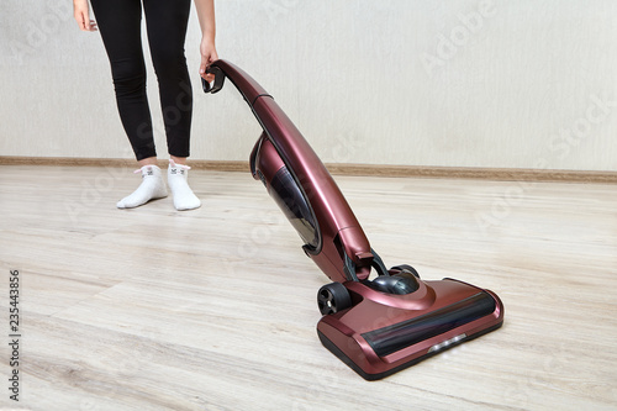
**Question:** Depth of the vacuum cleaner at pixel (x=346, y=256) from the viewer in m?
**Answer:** Approximately 1.60 m.

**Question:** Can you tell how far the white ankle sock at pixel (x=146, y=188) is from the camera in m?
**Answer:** I'd say 2.69 m.

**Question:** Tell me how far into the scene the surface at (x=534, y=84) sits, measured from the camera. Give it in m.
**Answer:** It's about 2.98 m away.

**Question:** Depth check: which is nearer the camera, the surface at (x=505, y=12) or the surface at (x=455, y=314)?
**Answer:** The surface at (x=455, y=314), it seems.

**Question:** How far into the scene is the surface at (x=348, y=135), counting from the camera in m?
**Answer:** Depth: 3.34 m.

